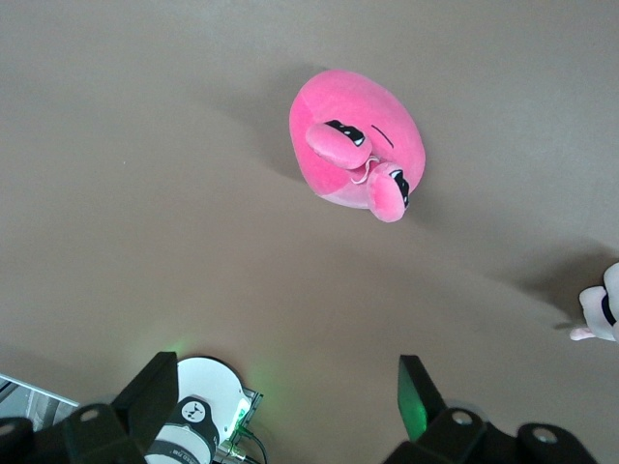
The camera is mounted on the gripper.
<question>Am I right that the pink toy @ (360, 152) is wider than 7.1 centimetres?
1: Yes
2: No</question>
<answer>1</answer>
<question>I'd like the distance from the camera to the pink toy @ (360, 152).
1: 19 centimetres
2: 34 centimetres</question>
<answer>2</answer>
